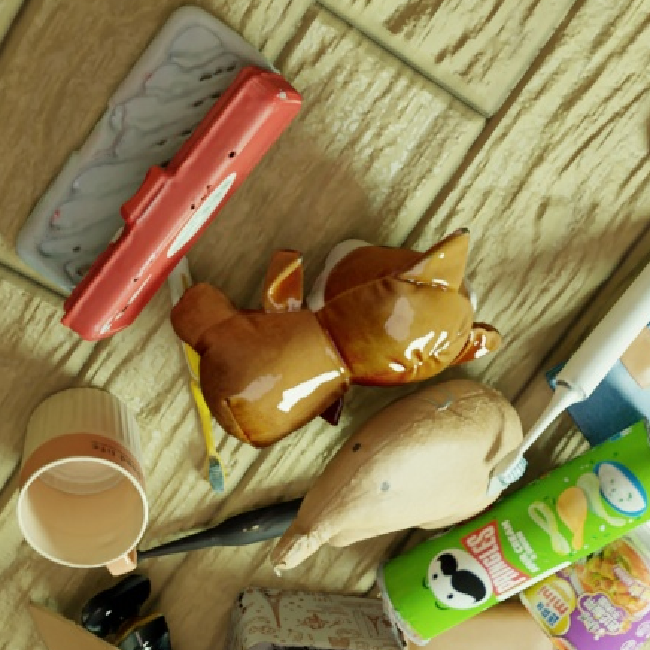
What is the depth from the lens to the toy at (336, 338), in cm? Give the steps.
Edge pixels: (184, 343), (469, 235)
Actual span across the view: about 20.1 cm
Apparent span = sqrt((469 - 184)^2 + (343 - 235)^2) = 305 px
Focal length: about 1370 px
Distance from the camera = focal length * actual span / apparent span = 1370 * 20.1 / 305 = 90.3 cm
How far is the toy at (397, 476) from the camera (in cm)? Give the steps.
Edge pixels: (275, 571), (512, 405)
Actual span across the view: about 19.6 cm
Apparent span = sqrt((512 - 275)^2 + (571 - 405)^2) = 289 px
Distance from the camera = focal length * actual span / apparent span = 1370 * 19.6 / 289 = 92.9 cm
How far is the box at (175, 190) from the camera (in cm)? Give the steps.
Edge pixels: (260, 56), (61, 321)
Actual span across the view: about 20.5 cm
Apparent span = sqrt((260 - 61)^2 + (321 - 56)^2) = 331 px
Distance from the camera = focal length * actual span / apparent span = 1370 * 20.5 / 331 = 84.8 cm
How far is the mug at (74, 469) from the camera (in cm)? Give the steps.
Edge pixels: (83, 387), (83, 569)
Actual span across the view: about 12.3 cm
Apparent span = 569 - 387 = 182 px
Distance from the camera = focal length * actual span / apparent span = 1370 * 12.3 / 182 = 92.6 cm
